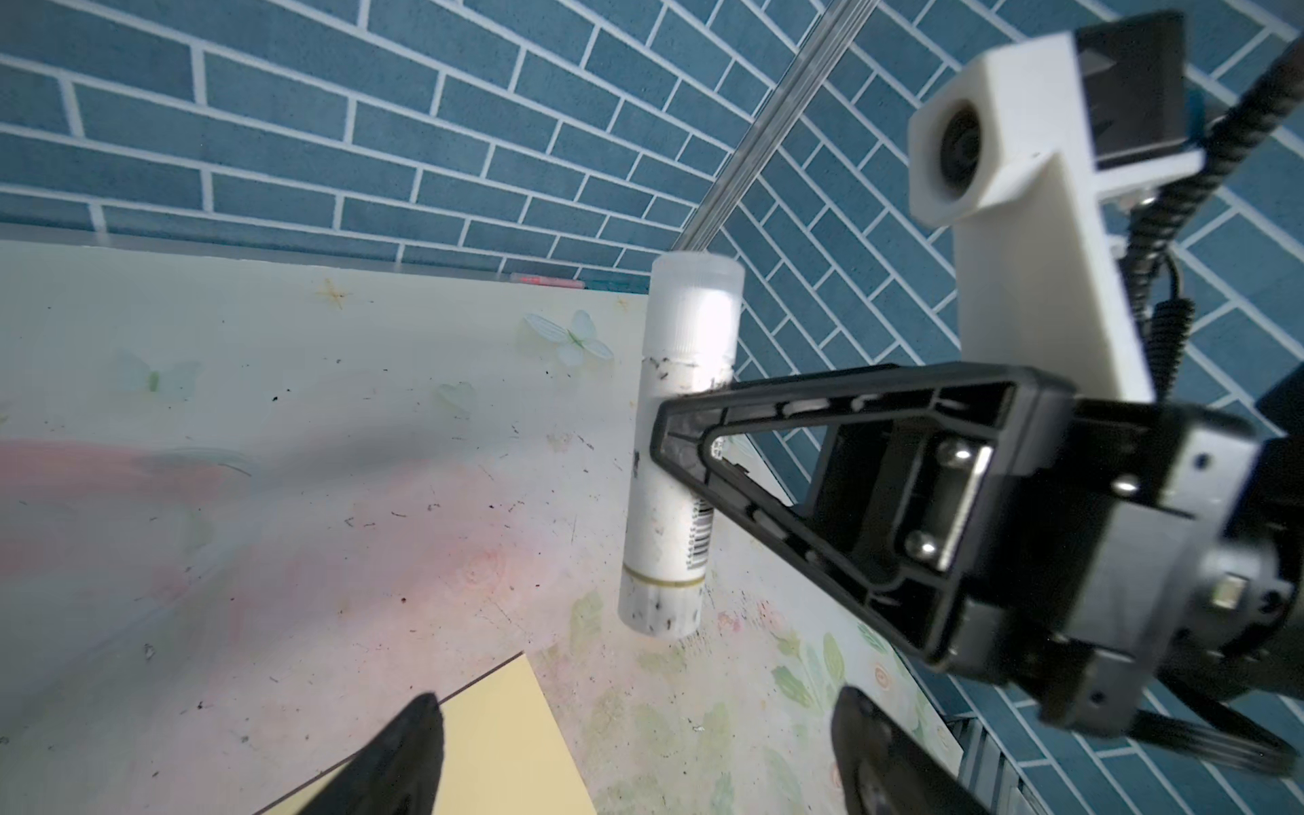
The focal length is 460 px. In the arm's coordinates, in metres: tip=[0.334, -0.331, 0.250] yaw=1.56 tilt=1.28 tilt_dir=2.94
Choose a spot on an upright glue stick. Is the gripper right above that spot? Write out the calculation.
Upright glue stick: at (663, 537)
Where the gripper would land: below the picture
Error right in the picture ≈ 0.010 m
Error up in the picture ≈ 0.042 m
Picture right, in the arm's axes = (cos(yaw), sin(yaw)) = (cos(1.56), sin(1.56)) = (0.011, 1.000)
Picture up, in the arm's axes = (-sin(yaw), cos(yaw)) = (-1.000, 0.011)
Move = error right × picture right + error up × picture up = 0.010 × (0.011, 1.000) + 0.042 × (-1.000, 0.011) = (-0.042, 0.010) m
Target = tip + move = (0.334, -0.331) + (-0.042, 0.010) = (0.292, -0.321) m
Length of the move = √((-0.042)² + 0.010²) = 0.043 m
Lined up (within 0.02 m)? 0.043 ≥ 0.02, so no
